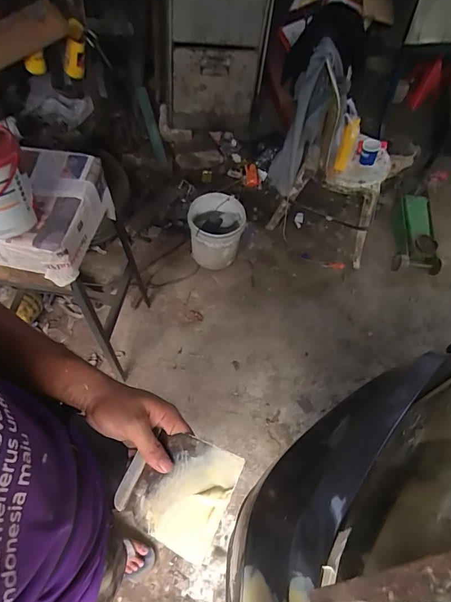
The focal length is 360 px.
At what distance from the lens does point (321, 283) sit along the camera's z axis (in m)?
2.000

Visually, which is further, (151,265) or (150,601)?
(151,265)

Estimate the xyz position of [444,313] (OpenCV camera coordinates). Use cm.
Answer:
(115.1, 9.7, 196.3)

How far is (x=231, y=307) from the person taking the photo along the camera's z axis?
1801mm

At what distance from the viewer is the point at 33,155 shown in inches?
44.90

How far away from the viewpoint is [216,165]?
244.7cm

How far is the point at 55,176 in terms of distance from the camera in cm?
111.5

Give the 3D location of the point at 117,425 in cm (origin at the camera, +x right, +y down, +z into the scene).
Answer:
(-11.5, 13.5, 36.4)

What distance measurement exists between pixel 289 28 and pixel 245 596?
2.505m

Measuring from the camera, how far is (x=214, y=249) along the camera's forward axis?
6.246 feet

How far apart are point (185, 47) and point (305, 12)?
1.919 feet

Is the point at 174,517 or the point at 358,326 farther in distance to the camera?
the point at 358,326

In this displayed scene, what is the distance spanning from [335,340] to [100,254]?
4.330 ft

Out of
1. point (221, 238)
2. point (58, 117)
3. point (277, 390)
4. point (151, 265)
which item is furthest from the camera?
point (58, 117)

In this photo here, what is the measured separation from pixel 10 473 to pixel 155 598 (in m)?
1.160

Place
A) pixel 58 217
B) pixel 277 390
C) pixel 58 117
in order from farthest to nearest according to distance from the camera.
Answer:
pixel 58 117
pixel 277 390
pixel 58 217

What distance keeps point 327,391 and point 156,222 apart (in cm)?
143.1

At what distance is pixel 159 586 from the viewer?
1.070 m

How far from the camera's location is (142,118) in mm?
2404

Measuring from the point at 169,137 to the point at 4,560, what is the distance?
2.561 metres

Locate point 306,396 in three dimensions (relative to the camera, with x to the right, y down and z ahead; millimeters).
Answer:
(362, 439, 1565)

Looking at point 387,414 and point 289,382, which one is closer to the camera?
point 387,414

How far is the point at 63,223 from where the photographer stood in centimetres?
101.7
